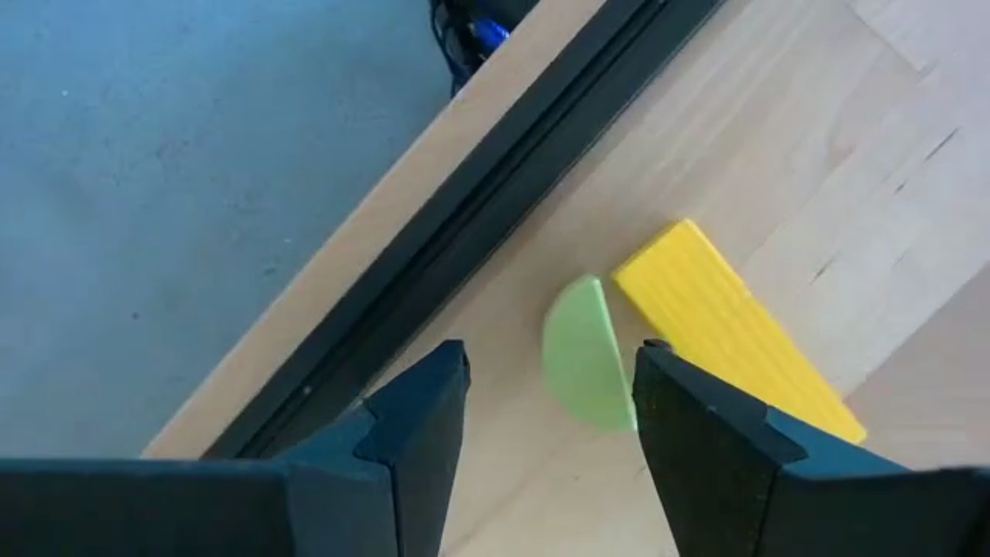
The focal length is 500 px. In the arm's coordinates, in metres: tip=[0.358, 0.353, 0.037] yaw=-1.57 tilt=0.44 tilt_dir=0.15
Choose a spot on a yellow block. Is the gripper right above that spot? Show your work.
Yellow block: at (689, 293)
Spot straight below the gripper: (544, 361)
Error right in the image ≈ 0.037 m
Error up in the image ≈ 0.018 m
Image right, in the arm's axes = (cos(yaw), sin(yaw)) = (cos(-1.57), sin(-1.57)) = (0.001, -1.000)
Image up, in the arm's axes = (-sin(yaw), cos(yaw)) = (1.000, 0.001)
Move = error right · image right + error up · image up = 0.037 · (0.001, -1.000) + 0.018 · (1.000, 0.001) = (0.018, -0.037) m
Goal = tip + move = (0.358, 0.353) + (0.018, -0.037) = (0.376, 0.316) m
Length of the move = √(0.018² + (-0.037)²) = 0.041 m
Lined up (within 0.02 m)? 0.041 ≥ 0.02, so no
